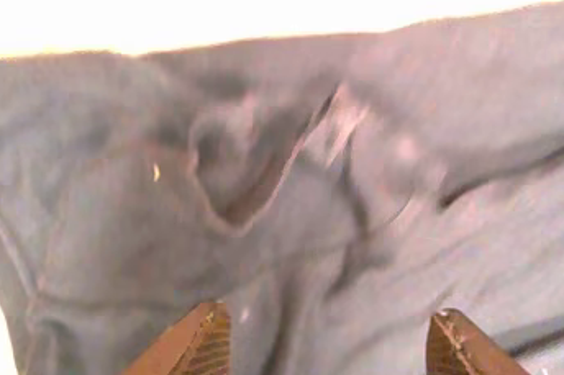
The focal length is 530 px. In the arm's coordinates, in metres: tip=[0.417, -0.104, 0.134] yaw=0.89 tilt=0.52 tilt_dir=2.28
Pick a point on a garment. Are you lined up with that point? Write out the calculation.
Garment: at (563, 169)
Spot straight below the gripper: (297, 231)
Offset right in the image ≈ 0.127 m
Offset up in the image ≈ 0.029 m
Image right, in the arm's axes = (cos(yaw), sin(yaw)) = (cos(0.89), sin(0.89)) = (0.629, 0.777)
Image up, in the arm's axes = (-sin(yaw), cos(yaw)) = (-0.777, 0.629)
Move = offset right × image right + offset up × image up = 0.127 × (0.629, 0.777) + 0.029 × (-0.777, 0.629) = (0.057, 0.117) m
New position = tip + move = (0.417, -0.104) + (0.057, 0.117) = (0.474, 0.013) m
Distance to move = √(0.057² + 0.117²) = 0.130 m
Lined up (within 0.02 m)? 0.130 ≥ 0.02, so no
